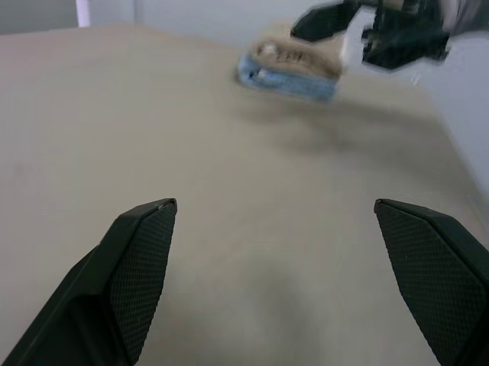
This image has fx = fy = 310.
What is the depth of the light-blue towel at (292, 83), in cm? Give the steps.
Physical span ≈ 15.2 cm
Edge pixels: (237, 67), (333, 95)
Apparent span = √((333 - 237)² + (95 - 67)²) = 100 px
Distance from the camera = focal length × physical span / apparent span = 310 × 15.2 / 100 = 47.1 cm
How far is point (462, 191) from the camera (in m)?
0.282
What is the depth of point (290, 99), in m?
0.435
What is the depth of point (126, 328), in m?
0.065
